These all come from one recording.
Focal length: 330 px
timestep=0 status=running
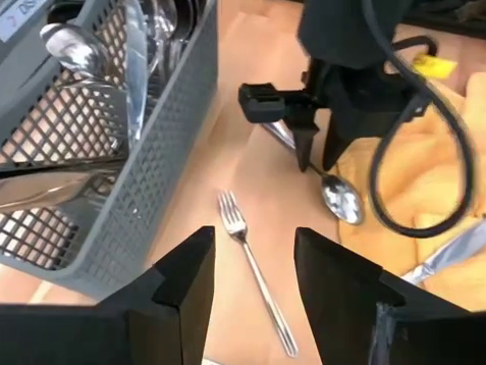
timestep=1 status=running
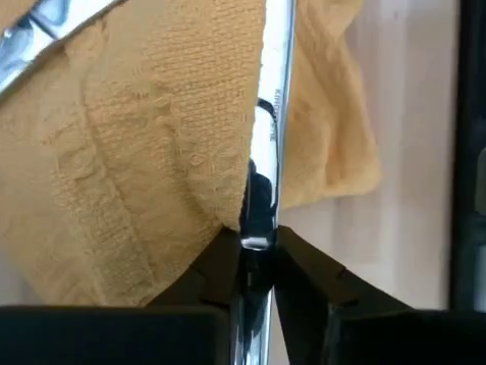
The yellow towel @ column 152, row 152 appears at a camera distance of 10.5 centimetres.
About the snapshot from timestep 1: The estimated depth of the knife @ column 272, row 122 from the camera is 10.5 centimetres.
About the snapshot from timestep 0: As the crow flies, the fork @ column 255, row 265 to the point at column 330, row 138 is 15.5 centimetres.
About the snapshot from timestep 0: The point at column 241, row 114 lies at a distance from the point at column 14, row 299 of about 32.5 centimetres.
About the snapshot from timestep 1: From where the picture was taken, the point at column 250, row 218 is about 9.8 centimetres away.
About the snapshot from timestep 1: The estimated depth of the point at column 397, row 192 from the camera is 19.9 centimetres.
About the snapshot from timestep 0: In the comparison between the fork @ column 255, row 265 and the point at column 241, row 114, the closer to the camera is the fork @ column 255, row 265.
